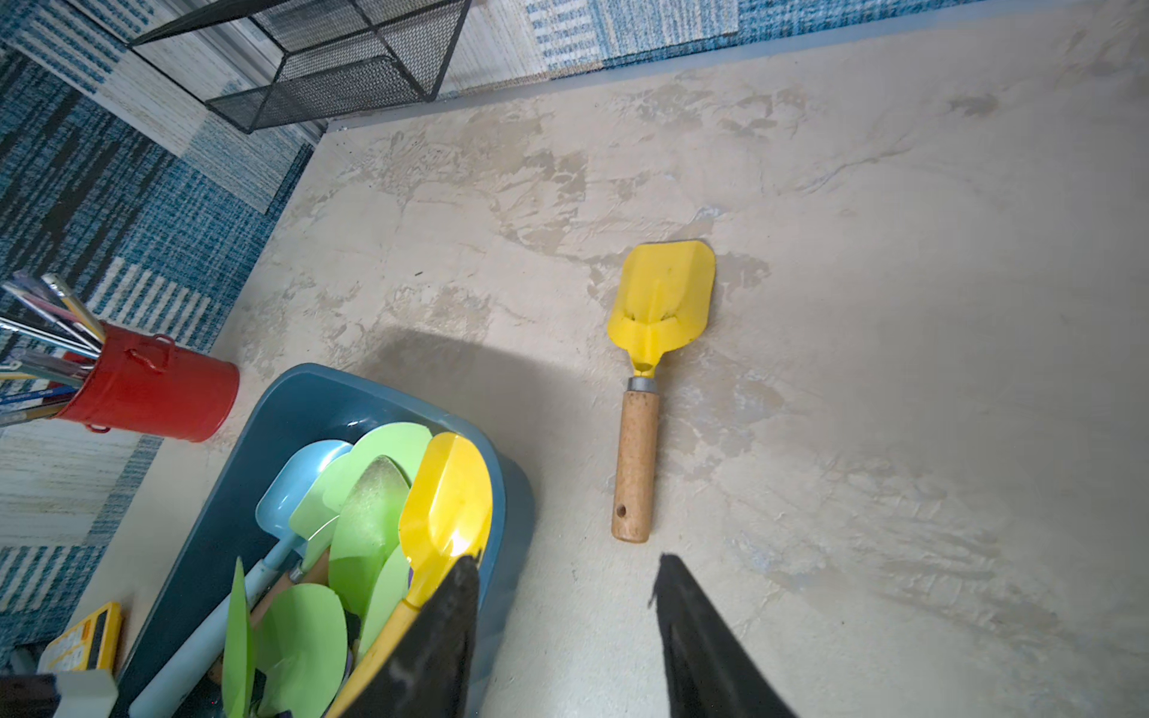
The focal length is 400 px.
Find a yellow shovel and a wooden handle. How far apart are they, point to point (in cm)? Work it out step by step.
Yellow shovel: pixel (660, 312), depth ≈ 25.4 cm
Wooden handle: pixel (640, 402), depth ≈ 23.7 cm
Gap across the image ≈ 5.3 cm
Depth gap = 25.4 − 23.7 = 1.7 cm
Straight-line distance = √(gap across the image² + depth gap²) = √(5.3² + 1.7²) = 5.6 cm
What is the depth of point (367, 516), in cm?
29.7
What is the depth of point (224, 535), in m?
0.309
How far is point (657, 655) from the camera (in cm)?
21.7
